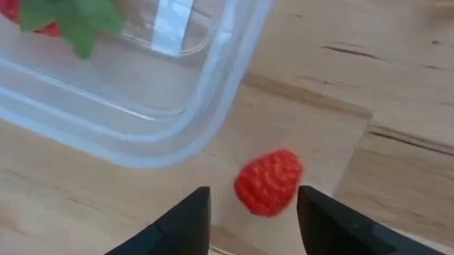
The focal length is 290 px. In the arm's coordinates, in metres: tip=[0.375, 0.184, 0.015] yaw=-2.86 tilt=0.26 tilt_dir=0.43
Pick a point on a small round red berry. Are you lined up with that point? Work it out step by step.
Small round red berry: at (269, 181)
Where the gripper would land: (264, 180)
Error right in the image ≈ 0.003 m
Error up in the image ≈ 0.000 m
Image right, in the arm's axes = (cos(yaw), sin(yaw)) = (cos(-2.86), sin(-2.86)) = (-0.961, -0.278)
Image up, in the arm's axes = (-sin(yaw), cos(yaw)) = (0.278, -0.961)
Move = error right · image right + error up · image up = 0.003 · (-0.961, -0.278) + 0.000 · (0.278, -0.961) = (-0.003, -0.001) m
Goal = tip + move = (0.375, 0.184) + (-0.003, -0.001) = (0.372, 0.183) m
Distance to move = √((-0.003)² + (-0.001)²) = 0.003 m
Lined up (within 0.02 m)? 0.003 < 0.02, so yes
